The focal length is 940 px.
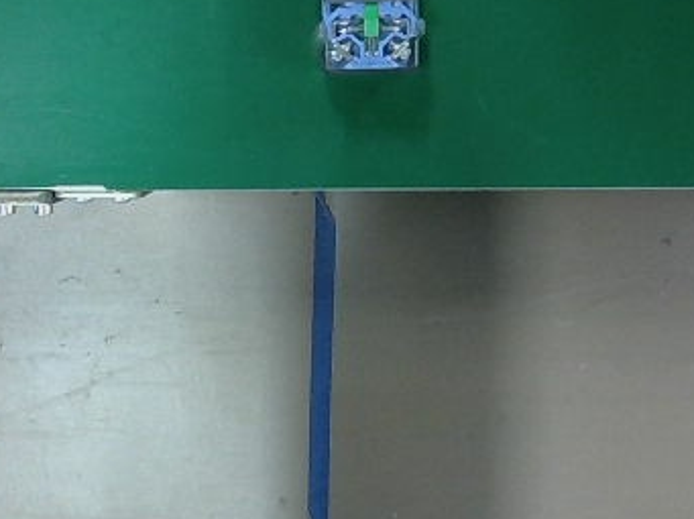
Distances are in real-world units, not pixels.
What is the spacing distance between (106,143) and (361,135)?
0.097 m

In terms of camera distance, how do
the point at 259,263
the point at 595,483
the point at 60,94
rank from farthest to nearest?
the point at 595,483 → the point at 259,263 → the point at 60,94

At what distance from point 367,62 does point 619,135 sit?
0.105 metres

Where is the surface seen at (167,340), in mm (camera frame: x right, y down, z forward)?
(-84, 38, 442)

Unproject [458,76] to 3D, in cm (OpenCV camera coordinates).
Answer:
(4.3, -7.0, 36.3)

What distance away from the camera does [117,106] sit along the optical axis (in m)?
0.356

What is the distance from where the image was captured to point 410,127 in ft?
1.194

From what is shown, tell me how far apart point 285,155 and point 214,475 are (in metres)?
0.176

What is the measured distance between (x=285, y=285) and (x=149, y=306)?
2.54 inches

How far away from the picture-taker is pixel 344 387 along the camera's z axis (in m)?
0.452

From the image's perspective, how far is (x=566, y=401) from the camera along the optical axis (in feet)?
1.510

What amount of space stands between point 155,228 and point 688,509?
0.963ft

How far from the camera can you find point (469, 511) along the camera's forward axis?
0.466 meters

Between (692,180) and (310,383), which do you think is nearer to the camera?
(692,180)

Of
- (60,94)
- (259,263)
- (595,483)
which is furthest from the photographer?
(595,483)

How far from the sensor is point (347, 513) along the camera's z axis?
46.1 cm

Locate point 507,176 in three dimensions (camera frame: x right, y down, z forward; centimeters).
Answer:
(6.2, -3.2, 36.8)

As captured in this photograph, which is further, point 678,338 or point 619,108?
point 678,338

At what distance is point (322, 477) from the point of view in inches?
18.02

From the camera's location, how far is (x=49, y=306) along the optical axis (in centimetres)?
43.5

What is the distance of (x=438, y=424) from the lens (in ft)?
1.502

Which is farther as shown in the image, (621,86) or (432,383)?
(432,383)

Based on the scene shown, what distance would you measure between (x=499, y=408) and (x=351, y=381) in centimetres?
7.3
